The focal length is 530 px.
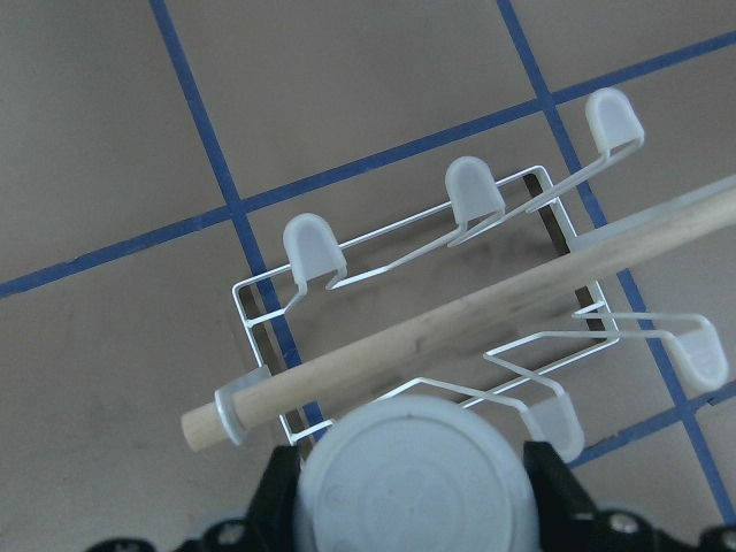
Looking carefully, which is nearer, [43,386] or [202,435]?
[202,435]

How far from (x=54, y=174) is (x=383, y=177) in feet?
0.724

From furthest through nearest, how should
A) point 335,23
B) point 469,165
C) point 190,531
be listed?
point 335,23
point 190,531
point 469,165

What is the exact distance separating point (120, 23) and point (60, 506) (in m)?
0.324

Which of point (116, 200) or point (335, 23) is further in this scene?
point (335, 23)

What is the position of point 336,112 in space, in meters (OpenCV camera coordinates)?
(-0.024, -0.115, 0.376)

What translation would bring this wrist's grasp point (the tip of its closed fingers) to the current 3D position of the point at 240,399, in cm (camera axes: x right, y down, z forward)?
(-5.5, -1.6, 1.9)

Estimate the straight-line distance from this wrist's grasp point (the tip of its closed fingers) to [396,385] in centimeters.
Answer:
19.5

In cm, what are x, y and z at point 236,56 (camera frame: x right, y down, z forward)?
(-9.4, -15.4, 37.5)

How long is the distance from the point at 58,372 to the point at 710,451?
1.445 feet

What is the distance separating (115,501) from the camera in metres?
0.335

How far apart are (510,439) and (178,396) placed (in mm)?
220

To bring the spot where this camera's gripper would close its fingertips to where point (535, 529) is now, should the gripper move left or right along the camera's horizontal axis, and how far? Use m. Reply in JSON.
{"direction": "right", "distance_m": 0.029}

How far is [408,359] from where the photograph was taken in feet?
0.616

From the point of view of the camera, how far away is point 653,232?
195 mm

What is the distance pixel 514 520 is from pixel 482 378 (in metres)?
0.238

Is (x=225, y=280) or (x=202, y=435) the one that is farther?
(x=225, y=280)

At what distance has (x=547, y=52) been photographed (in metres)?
0.395

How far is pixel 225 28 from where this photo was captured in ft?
1.238

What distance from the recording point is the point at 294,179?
1.208 feet

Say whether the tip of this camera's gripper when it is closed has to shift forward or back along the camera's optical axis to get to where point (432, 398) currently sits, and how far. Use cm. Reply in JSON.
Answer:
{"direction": "back", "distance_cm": 2.0}

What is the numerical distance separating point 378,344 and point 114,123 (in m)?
0.282

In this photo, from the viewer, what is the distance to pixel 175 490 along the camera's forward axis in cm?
33.9

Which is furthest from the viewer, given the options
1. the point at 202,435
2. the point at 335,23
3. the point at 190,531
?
the point at 335,23

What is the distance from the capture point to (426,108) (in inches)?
15.04

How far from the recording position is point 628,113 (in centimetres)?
21.5

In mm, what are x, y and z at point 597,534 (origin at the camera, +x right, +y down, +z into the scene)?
(45, 51, 106)
